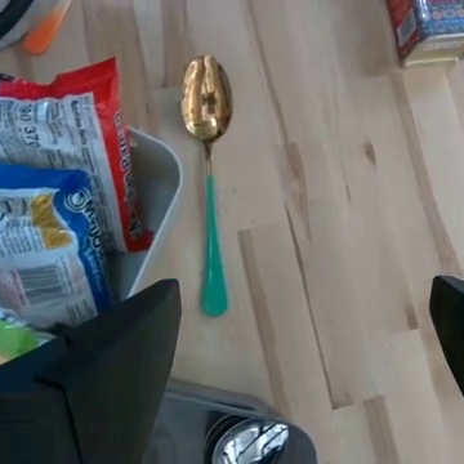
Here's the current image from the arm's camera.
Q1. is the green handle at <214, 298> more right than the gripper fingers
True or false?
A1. false

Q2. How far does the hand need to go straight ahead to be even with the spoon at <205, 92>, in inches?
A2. about 9.6in

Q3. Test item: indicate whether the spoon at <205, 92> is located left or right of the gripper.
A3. left

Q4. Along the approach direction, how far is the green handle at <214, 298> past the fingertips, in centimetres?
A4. about 19.3cm

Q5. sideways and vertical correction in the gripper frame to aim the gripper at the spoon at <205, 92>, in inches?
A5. 2.6in left, then 1.6in up

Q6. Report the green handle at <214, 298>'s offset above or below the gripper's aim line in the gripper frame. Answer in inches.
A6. 4.4in down

